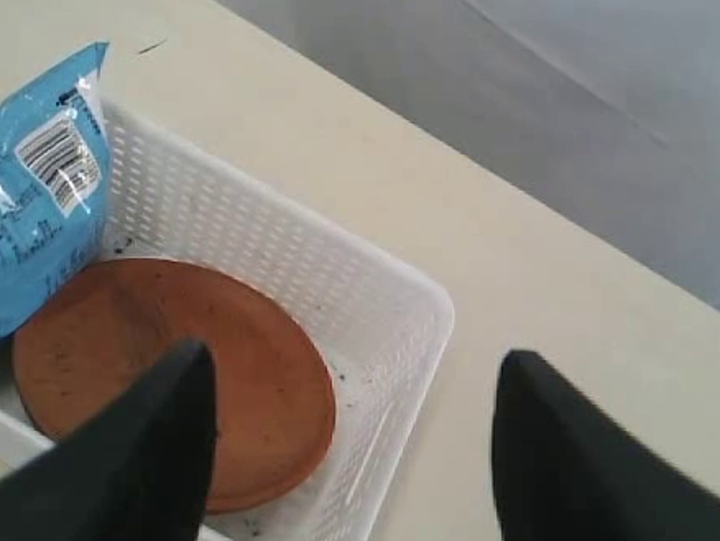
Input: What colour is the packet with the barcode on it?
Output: Blue
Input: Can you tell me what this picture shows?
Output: Two dark gripper fingers are over a pale surface beside a white plastic basket holding a round brown object and a shiny packet.
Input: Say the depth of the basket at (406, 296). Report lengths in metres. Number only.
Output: 0.390
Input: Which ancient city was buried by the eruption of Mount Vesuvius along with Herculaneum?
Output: Pompeii
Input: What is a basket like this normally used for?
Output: It is normally used for holding, storing or carrying things.
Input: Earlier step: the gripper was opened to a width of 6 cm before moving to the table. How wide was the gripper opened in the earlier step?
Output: It was opened to 6 cm.
